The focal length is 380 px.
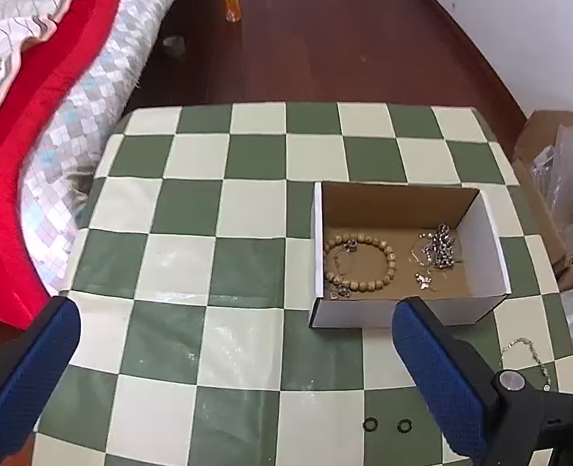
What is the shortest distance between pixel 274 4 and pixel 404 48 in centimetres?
69.8

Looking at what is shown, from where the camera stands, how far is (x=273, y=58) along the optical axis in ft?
4.547

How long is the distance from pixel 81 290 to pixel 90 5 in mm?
685

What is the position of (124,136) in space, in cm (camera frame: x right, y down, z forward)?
(-23.0, -13.5, 49.6)

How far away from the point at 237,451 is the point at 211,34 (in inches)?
63.53

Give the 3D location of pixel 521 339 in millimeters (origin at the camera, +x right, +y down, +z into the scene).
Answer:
(263, 124, 354)

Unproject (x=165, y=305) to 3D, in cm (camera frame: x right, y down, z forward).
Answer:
(-12.0, 7.6, 36.8)

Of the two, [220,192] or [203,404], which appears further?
[220,192]

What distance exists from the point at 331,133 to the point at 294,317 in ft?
0.866

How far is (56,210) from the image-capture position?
42.3 centimetres

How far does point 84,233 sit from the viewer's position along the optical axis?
16.03 inches

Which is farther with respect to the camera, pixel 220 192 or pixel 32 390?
pixel 220 192

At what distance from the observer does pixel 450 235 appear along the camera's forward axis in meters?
0.423

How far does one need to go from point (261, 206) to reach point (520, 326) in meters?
0.334

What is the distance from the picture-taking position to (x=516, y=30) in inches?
42.05

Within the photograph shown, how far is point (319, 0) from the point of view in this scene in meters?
1.703

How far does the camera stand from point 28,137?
0.425m

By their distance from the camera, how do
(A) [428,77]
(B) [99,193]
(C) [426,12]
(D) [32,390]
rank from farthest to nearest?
(C) [426,12] > (A) [428,77] > (B) [99,193] > (D) [32,390]

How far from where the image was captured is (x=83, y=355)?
330 mm

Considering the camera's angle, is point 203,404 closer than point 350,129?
Yes

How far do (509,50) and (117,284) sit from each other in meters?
1.483

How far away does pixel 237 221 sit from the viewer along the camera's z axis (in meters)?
0.426

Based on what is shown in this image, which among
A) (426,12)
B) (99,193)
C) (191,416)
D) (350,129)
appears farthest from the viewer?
(426,12)
